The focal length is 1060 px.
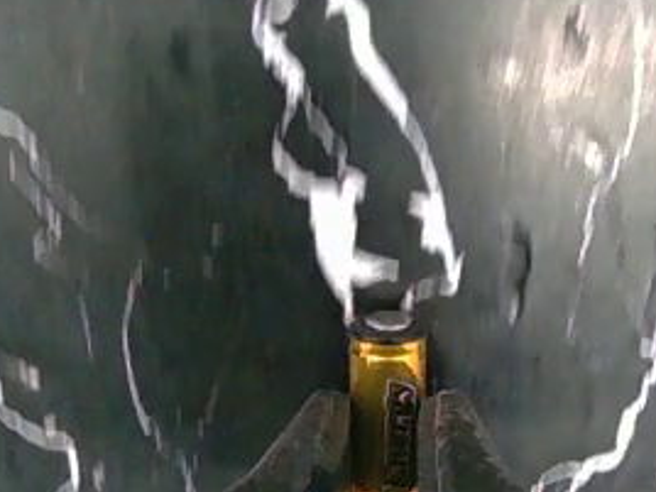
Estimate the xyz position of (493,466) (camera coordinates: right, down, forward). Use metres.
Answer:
(0.018, 0.023, 0.111)

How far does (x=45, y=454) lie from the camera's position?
15.8cm

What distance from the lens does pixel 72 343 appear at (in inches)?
5.91

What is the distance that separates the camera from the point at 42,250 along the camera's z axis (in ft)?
0.472

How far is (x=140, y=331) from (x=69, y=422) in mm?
19

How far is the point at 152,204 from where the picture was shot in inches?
5.54

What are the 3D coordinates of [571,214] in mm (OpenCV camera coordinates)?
(33, -4, 140)

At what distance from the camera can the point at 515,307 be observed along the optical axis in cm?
14.7

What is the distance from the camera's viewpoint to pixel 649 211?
140 mm

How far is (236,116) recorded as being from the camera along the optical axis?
13.5 centimetres

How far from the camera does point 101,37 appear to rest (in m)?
0.131

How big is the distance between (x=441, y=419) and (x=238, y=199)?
1.54 inches

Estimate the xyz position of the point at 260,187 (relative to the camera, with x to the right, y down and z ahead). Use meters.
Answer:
(-0.008, -0.007, 0.139)

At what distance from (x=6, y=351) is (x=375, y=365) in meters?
0.051

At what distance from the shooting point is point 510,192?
139mm

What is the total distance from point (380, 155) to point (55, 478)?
70 millimetres

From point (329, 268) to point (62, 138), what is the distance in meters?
0.038

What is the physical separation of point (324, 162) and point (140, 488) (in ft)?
0.194
